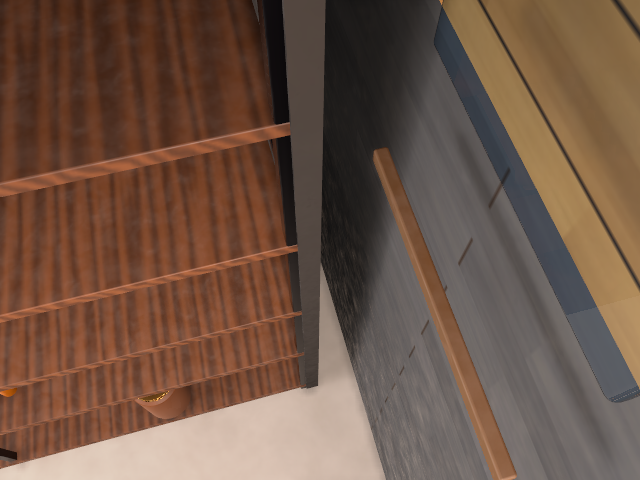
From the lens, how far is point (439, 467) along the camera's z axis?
5.455 ft

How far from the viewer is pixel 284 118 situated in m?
1.038

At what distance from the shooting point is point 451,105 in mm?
975

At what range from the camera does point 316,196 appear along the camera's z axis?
1.285 meters

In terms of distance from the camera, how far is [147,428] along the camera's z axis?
2820mm

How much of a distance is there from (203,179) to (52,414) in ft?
4.306

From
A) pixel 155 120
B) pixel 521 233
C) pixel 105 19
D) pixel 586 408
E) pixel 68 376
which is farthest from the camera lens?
pixel 68 376

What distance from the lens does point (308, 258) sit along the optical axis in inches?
61.51

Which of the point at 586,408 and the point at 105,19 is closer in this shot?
the point at 586,408

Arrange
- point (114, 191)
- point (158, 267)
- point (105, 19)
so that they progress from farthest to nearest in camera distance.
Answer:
point (114, 191) > point (158, 267) > point (105, 19)

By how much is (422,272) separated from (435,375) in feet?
2.337

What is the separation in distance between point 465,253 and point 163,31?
73.1cm

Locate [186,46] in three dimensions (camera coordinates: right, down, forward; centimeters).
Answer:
(-26.1, -37.8, 113.1)

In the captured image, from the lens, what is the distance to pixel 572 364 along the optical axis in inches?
30.77

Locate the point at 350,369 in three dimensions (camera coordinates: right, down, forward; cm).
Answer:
(15.9, 67.6, 302.2)

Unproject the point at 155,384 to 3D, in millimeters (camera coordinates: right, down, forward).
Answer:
(-660, 580, 2325)

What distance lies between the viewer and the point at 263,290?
1974mm

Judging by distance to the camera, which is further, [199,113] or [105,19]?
[105,19]

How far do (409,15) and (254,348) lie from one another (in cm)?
164.2

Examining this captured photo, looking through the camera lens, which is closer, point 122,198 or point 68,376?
point 122,198

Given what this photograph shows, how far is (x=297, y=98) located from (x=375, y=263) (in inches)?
37.86

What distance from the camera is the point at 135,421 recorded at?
281.0 cm

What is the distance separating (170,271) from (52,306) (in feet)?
0.978
